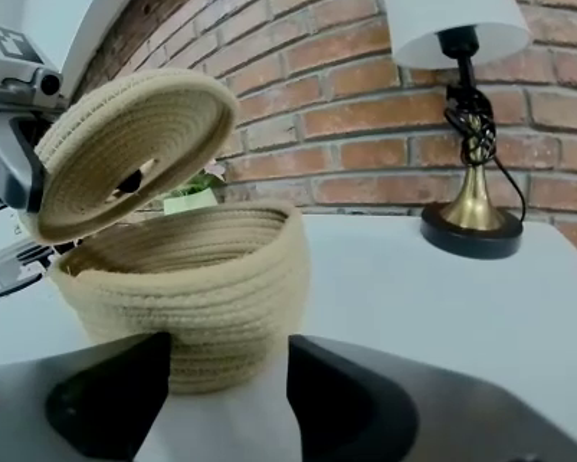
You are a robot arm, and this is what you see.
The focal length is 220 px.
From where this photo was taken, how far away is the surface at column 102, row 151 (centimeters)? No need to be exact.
I'd estimate 10 cm.

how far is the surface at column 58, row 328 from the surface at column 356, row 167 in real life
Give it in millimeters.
About 512 mm apart.

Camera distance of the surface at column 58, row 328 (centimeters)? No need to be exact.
I'd say 16 cm.

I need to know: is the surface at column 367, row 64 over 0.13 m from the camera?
yes

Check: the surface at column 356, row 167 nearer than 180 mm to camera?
no

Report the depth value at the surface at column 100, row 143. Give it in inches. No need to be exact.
About 4 in.

